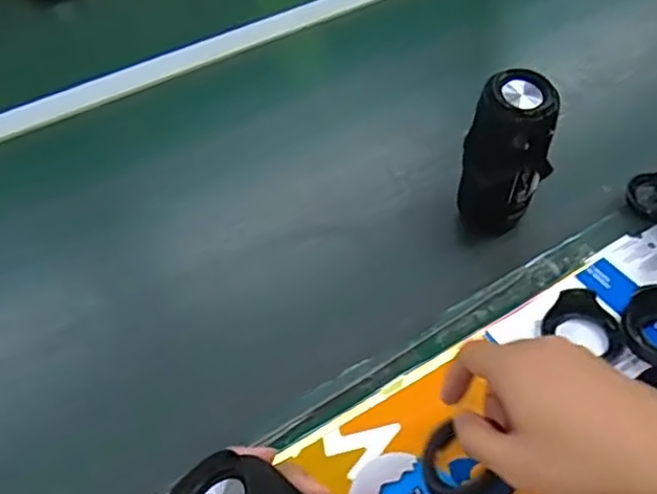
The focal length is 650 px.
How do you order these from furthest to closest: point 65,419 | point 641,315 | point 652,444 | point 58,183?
point 58,183 > point 65,419 > point 641,315 > point 652,444

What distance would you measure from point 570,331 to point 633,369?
0.177 ft

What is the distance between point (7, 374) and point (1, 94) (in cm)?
69.6

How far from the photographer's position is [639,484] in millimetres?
321

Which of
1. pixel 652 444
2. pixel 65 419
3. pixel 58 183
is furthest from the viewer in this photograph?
pixel 58 183

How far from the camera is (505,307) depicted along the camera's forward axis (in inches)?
21.88

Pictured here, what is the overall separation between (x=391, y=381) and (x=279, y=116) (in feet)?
3.075

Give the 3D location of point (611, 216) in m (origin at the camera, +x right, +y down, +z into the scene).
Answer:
(0.267, -0.029, 0.614)

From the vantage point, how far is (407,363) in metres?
0.519

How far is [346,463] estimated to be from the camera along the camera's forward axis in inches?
18.47

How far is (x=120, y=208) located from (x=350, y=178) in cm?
60.2

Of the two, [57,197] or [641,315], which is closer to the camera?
[641,315]

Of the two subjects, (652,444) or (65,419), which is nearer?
(652,444)

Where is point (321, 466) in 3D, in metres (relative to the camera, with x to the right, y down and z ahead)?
(-0.005, 0.158, 0.468)

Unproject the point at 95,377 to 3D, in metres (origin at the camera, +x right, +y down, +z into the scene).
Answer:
(-0.227, 0.127, 0.633)

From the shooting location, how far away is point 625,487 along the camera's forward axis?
1.064 ft

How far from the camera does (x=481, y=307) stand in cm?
55.2

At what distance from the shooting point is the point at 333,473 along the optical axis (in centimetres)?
46.5

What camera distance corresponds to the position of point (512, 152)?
0.548 meters

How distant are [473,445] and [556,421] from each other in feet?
0.183

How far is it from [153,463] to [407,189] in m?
0.376

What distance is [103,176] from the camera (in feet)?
3.613

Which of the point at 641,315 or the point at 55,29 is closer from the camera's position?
the point at 641,315
